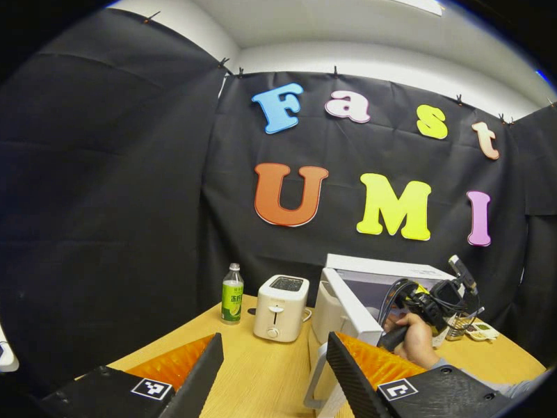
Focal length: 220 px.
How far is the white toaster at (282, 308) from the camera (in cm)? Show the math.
Actual size: about 12.3 cm
Endpoints: (257, 304), (303, 312)
Size in pixels = sqrt((303 - 257)^2 + (312 - 304)^2) = 47 px
Depth = focal length * actual size / size in pixels = 220 * 12.3 / 47 = 57.6 cm
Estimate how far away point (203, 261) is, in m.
1.003
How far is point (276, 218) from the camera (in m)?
0.966
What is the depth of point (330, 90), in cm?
94.5
